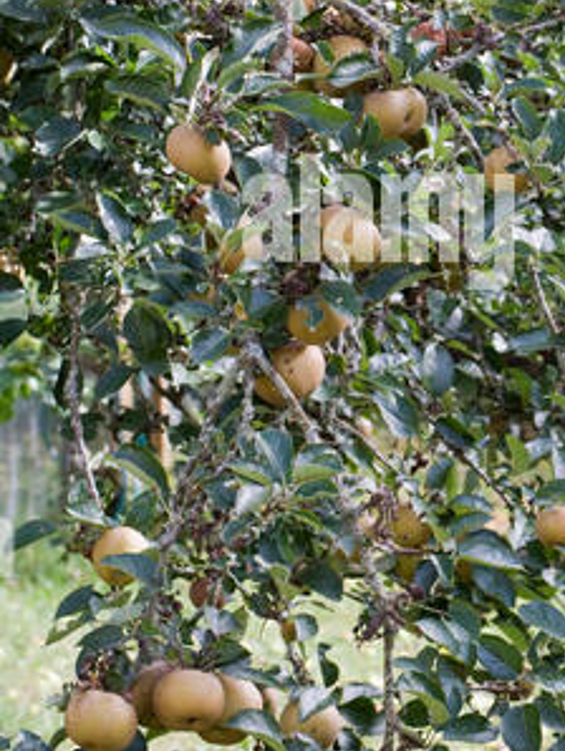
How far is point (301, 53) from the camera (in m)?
3.185
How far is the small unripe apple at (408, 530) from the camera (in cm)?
320.0
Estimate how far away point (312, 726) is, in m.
2.992
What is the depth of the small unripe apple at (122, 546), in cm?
307.6
